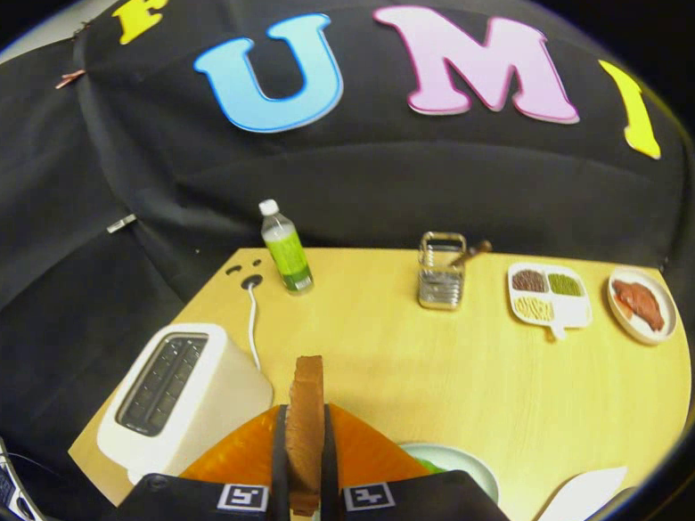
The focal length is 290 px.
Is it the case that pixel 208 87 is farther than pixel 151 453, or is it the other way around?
pixel 208 87

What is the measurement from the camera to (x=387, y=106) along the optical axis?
48.9 centimetres

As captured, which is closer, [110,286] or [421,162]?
[421,162]

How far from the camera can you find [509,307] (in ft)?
1.462

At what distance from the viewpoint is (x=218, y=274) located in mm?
737

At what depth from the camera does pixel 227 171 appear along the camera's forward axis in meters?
0.673

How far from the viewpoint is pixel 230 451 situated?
0.078 m

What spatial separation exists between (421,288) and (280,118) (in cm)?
48.8

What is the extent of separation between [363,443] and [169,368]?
251 millimetres

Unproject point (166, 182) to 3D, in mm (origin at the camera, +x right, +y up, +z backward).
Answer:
(-528, 290, -729)

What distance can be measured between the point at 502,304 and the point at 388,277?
9.26 inches

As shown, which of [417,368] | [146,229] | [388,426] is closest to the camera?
[388,426]

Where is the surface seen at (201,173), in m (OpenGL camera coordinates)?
(-0.380, 0.283, -0.689)

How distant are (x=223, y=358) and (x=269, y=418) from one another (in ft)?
0.572

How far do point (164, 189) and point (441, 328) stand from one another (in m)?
0.854

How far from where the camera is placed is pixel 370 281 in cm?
58.1

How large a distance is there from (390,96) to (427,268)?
14.82 inches

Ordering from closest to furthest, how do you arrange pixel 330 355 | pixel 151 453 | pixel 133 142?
1. pixel 151 453
2. pixel 330 355
3. pixel 133 142

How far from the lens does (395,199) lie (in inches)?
24.38

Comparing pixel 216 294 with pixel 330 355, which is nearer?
pixel 330 355

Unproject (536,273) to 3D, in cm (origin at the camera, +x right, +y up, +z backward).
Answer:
(36.6, -1.6, -47.7)

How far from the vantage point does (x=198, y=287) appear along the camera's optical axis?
3.033 feet

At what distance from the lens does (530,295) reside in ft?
1.417
